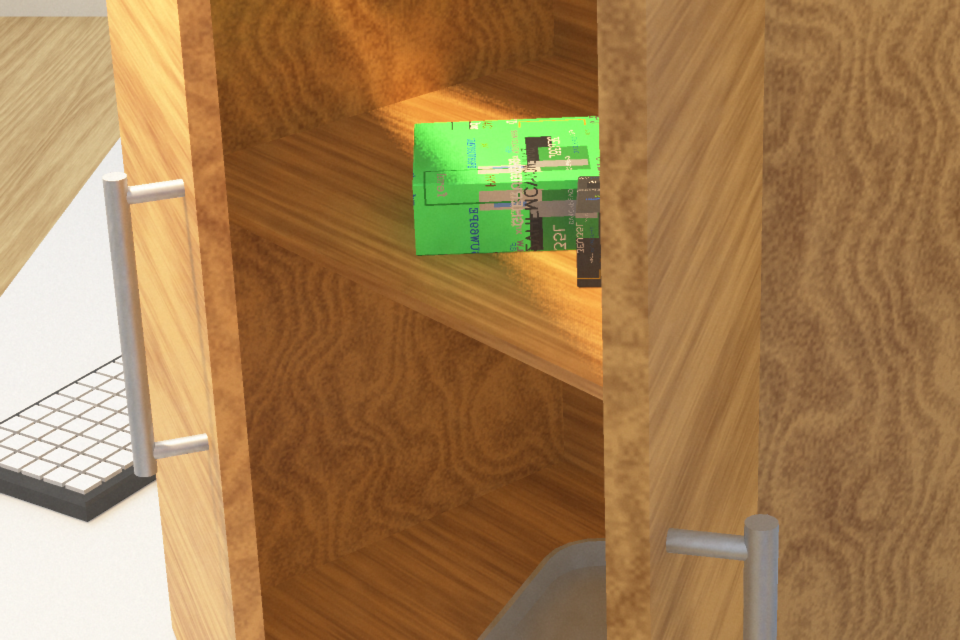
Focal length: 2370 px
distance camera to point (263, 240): 1.31 metres
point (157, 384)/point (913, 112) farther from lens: point (157, 384)
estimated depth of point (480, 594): 1.38 metres
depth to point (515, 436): 1.49 metres
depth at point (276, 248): 1.32 metres
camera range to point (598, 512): 1.46 metres
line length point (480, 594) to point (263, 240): 0.24 metres
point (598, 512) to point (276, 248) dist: 0.28 metres
